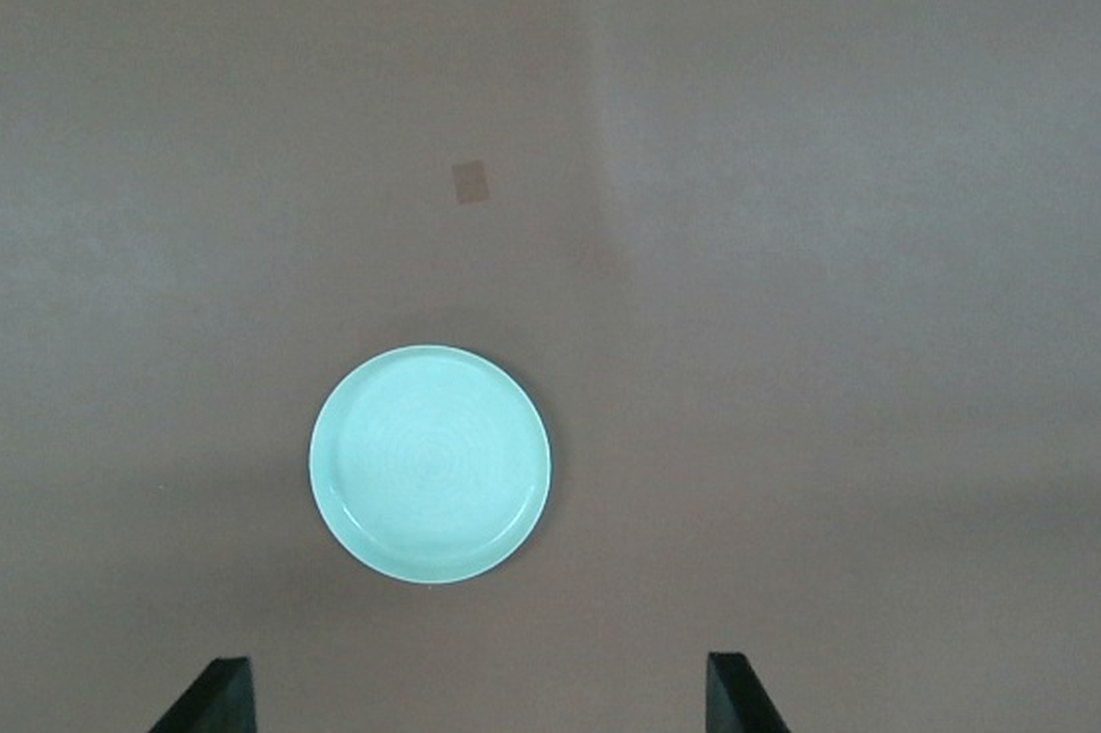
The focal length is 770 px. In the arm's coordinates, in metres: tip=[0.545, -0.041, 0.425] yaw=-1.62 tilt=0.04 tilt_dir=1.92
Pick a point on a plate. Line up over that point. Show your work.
Plate: at (431, 459)
Going straight down, the gripper lands at: (538, 403)
Offset right in the image ≈ -0.085 m
Offset up in the image ≈ -0.042 m
Image right, in the arm's axes = (cos(yaw), sin(yaw)) = (cos(-1.62), sin(-1.62)) = (-0.049, -0.999)
Image up, in the arm's axes = (-sin(yaw), cos(yaw)) = (0.999, -0.049)
Move = offset right × image right + offset up × image up = -0.085 × (-0.049, -0.999) + (-0.042) × (0.999, -0.049) = (-0.038, 0.087) m
Goal = tip + move = (0.545, -0.041) + (-0.038, 0.087) = (0.507, 0.046) m
Length of the move = √((-0.038)² + 0.087²) = 0.095 m
Lined up already (within 0.02 m)? 0.095 ≥ 0.02, so no
